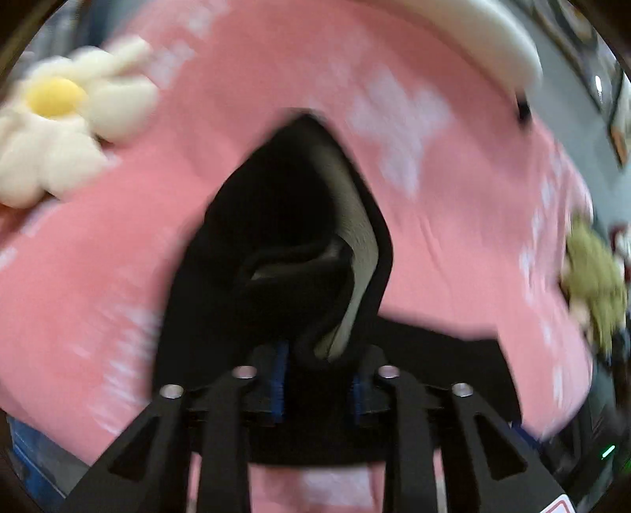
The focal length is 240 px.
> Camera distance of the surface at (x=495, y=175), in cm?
50.4 cm
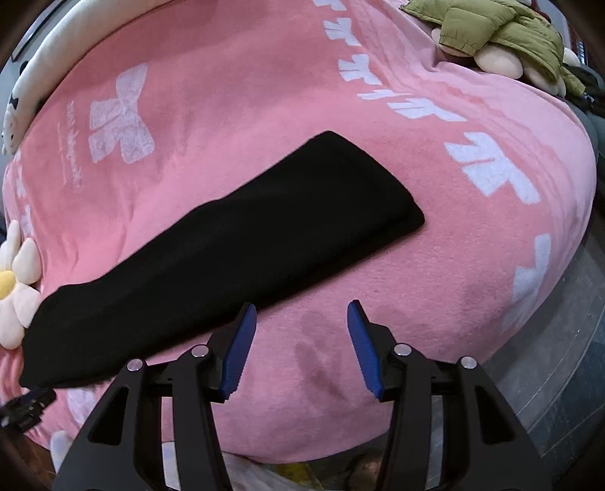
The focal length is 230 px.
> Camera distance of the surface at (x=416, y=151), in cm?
19.9 cm
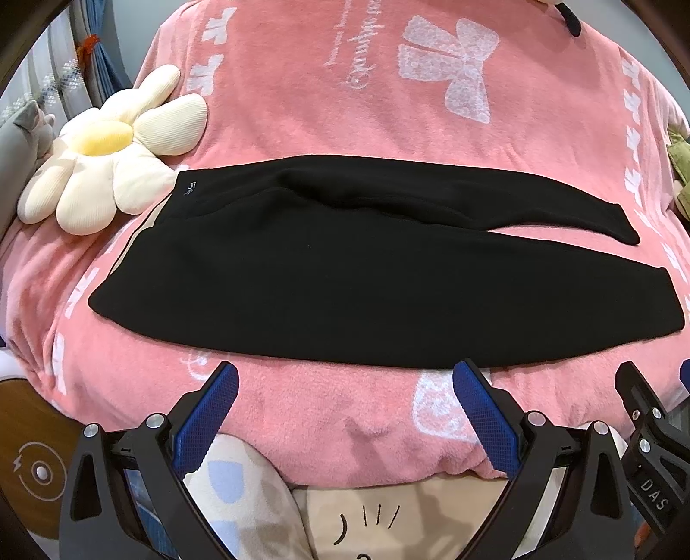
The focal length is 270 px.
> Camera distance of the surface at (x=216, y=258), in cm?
24.7 cm
